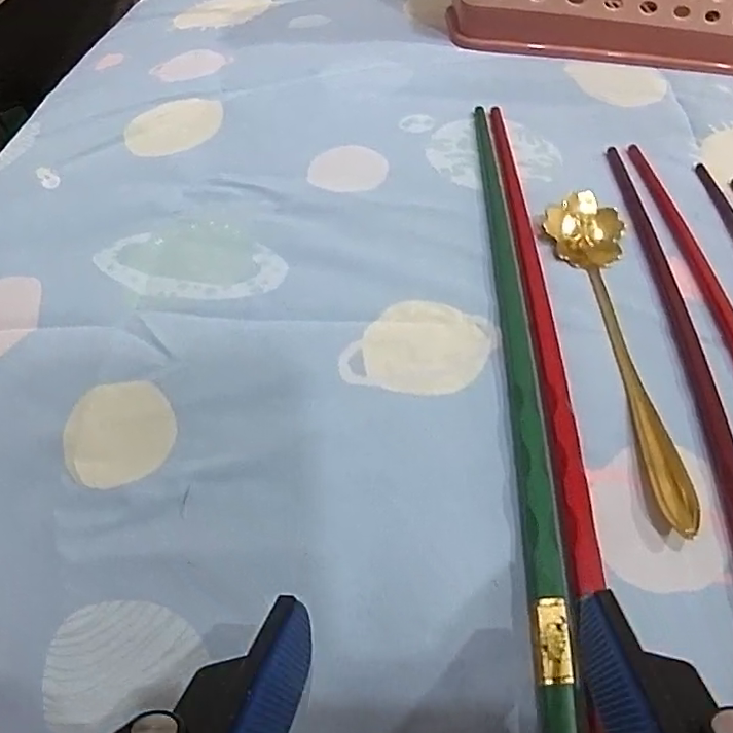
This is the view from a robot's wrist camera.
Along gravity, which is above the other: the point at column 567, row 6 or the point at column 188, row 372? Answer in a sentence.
It's the point at column 567, row 6.
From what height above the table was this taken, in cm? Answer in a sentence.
The camera is at 14.1 cm.
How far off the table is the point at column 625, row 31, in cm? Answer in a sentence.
It's 1.6 cm up.
